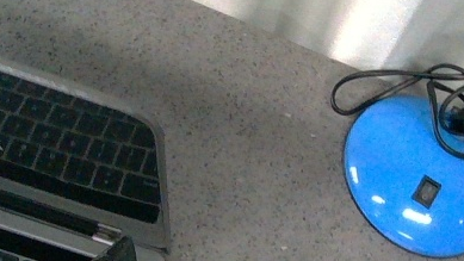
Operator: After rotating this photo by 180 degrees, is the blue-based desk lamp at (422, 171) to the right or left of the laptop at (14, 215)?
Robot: left
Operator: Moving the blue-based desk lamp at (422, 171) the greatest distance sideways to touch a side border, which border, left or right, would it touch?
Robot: left
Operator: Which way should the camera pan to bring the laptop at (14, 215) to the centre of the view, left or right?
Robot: left
